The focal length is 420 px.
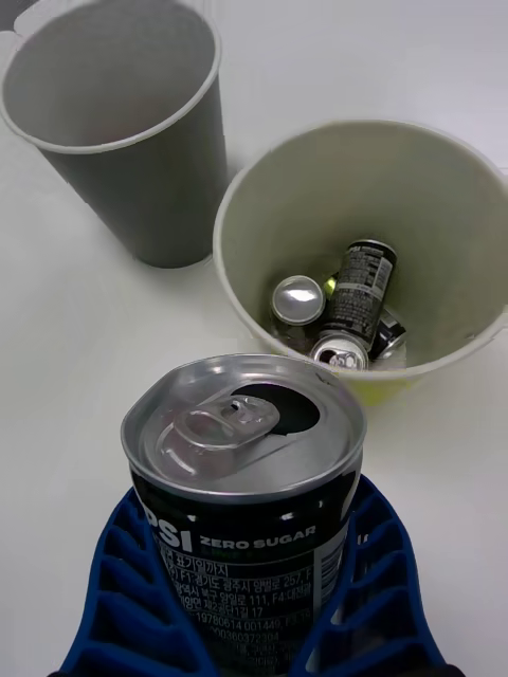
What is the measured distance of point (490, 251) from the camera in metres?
0.299

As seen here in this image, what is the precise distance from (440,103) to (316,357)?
1.561 ft

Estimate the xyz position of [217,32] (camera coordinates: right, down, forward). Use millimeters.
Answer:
(-29, -276, 366)

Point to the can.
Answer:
(249, 465)

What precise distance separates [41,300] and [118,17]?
0.342m

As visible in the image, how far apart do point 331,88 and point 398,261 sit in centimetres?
37.6

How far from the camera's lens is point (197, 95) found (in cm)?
34.8

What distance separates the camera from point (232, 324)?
51.2 centimetres

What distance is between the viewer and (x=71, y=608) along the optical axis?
41.3 centimetres

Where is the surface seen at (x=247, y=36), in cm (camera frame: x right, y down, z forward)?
(-0.4, -52.4, 70.4)

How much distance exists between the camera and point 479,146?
0.560 metres

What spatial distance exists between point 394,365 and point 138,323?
0.310m

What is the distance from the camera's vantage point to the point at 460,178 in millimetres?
307

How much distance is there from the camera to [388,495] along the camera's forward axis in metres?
0.421

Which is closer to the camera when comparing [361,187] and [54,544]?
[361,187]

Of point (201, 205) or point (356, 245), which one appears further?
point (201, 205)

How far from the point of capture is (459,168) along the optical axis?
0.303 meters

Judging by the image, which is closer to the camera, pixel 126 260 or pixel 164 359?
pixel 164 359
